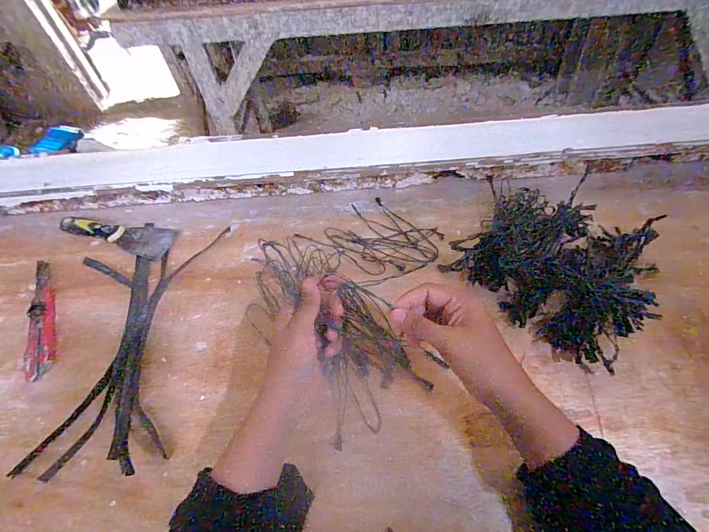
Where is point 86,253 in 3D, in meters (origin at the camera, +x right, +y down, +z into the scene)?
(-0.391, -0.018, 0.532)

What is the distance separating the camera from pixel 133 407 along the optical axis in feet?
1.276

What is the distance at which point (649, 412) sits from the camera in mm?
359

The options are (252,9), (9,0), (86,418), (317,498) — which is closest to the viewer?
(317,498)

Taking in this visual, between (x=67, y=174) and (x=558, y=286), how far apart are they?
70.7cm

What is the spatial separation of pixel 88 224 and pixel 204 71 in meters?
0.966

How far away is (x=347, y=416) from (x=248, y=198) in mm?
378

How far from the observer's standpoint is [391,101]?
226.1cm

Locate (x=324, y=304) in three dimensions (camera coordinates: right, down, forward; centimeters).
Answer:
(-2.8, 3.6, 34.4)

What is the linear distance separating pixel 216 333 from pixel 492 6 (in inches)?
51.57

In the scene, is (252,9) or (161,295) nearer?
(161,295)

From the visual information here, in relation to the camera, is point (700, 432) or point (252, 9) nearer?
point (700, 432)

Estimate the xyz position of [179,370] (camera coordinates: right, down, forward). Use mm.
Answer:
(-200, 119, 416)

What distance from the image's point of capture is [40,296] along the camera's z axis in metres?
0.489

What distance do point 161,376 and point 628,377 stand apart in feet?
1.654

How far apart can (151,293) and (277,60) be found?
6.898 feet

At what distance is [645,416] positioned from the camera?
357 millimetres

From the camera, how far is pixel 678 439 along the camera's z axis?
343mm

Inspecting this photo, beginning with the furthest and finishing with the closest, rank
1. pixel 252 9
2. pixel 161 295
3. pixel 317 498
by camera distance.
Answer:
pixel 252 9 → pixel 161 295 → pixel 317 498

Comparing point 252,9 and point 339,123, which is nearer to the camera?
point 252,9

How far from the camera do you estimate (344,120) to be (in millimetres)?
2299

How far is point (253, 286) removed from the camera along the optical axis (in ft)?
1.585

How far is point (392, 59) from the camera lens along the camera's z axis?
220.5cm
